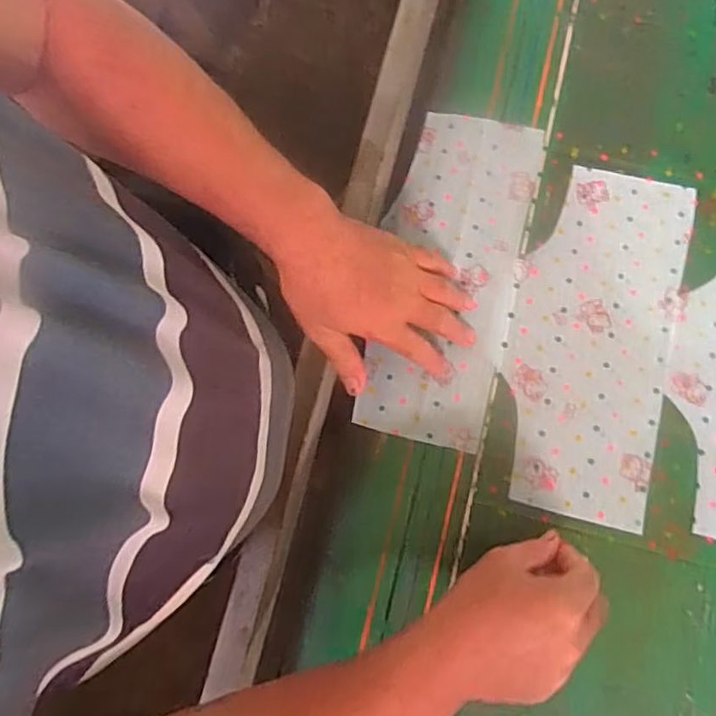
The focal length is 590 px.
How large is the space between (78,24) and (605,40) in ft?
1.578

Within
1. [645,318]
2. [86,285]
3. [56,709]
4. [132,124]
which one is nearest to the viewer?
[86,285]

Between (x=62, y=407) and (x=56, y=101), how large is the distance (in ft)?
0.696

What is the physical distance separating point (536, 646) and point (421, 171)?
16.76 inches

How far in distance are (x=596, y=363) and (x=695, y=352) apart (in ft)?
0.309

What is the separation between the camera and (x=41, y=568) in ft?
0.976

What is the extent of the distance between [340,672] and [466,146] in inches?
18.17

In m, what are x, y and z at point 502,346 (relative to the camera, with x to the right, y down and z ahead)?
(0.140, -0.013, 0.544)

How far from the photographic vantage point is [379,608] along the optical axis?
0.527 metres

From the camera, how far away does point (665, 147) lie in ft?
1.756

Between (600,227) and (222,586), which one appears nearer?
(600,227)

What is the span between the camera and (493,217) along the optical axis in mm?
558

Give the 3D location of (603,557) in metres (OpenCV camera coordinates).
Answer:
(0.217, 0.170, 0.508)

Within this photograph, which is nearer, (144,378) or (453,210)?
(144,378)

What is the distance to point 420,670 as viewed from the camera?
0.401 m

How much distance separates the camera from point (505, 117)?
22.38 inches

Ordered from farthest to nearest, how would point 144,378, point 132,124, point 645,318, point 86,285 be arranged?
point 645,318 > point 132,124 > point 144,378 > point 86,285

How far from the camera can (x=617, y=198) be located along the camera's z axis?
0.541 metres

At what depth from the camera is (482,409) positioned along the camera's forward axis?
1.772 feet

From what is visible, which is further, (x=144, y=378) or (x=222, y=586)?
(x=222, y=586)

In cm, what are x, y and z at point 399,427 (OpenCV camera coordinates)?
(4.4, 5.9, 55.1)

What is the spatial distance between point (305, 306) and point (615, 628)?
376mm

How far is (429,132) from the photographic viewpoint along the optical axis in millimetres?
584
